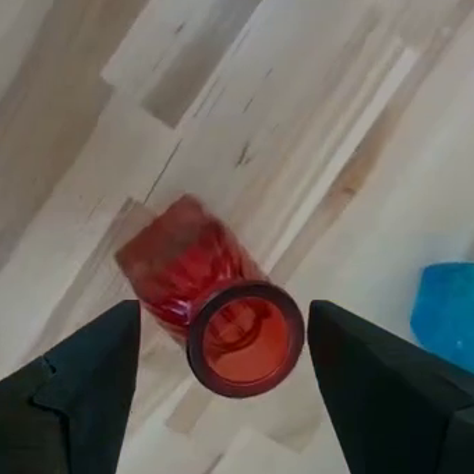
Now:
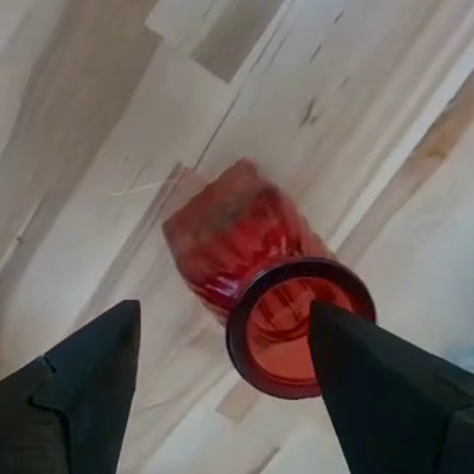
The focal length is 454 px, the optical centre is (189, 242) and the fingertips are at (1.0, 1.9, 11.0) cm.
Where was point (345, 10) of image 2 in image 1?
[273, 68]
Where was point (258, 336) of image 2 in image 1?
[209, 348]
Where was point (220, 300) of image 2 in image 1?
[175, 319]
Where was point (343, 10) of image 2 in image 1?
[272, 68]
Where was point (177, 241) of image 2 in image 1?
[133, 268]
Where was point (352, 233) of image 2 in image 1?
[281, 258]
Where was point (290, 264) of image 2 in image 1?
[236, 286]
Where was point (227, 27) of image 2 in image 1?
[173, 80]
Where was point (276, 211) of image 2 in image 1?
[220, 241]
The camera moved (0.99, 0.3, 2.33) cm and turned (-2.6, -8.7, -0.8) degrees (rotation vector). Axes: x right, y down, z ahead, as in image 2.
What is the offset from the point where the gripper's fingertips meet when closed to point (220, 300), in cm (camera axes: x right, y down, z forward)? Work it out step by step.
Same point in image 1: (175, 319)
Lens distortion: small
With the camera's turn undone = (175, 319) rotated by (2.6, 8.7, 0.8) degrees = (243, 299)
Disparity in x = 243 - 220 = 23 px
Pixels from centre = 243 - 189 = 54 px
Depth = (focal length * move right - pixels from centre * move ahead) / disparity = (454 * 0.99 - 54 * 2.33) / 23 = (449.46 - 125.82) / 23 = 323.64 / 23 = 14.1 cm
Right of the camera = (x - centre x) * depth / focal length = (220 - 189) * 14.1 / 454 = 1.0 cm
Down from the camera = (y - centre y) * depth / focal length = (300 - 242) * 14.1 / 454 = 1.8 cm
From the fingertips = (right, down, depth) - fingertips = (1.0, 1.8, 14.1) - (1.0, 1.9, 11.0) = (0.0, -0.1, 3.1) cm
Between the fingers? no
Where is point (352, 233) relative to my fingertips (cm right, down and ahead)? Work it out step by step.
Same point in image 1: (281, 258)
Lens distortion: small
With the camera's turn undone = (281, 258) rotated by (2.6, 8.7, 0.8) degrees = (355, 239)
Disparity in y = 239 - 233 = 6 px, too small to triangulate
Estimated depth ~ 21.9 cm
Right of the camera = (x - centre x) * depth / focal length = (352 - 189) * 21.9 / 454 = 7.9 cm
Down from the camera = (y - centre y) * depth / focal length = (233 - 242) * 21.9 / 454 = -0.4 cm
From the fingertips = (right, down, depth) - fingertips = (7.9, -0.4, 21.9) - (1.0, 1.9, 11.0) = (6.9, -2.3, 10.9) cm
Between the fingers? no
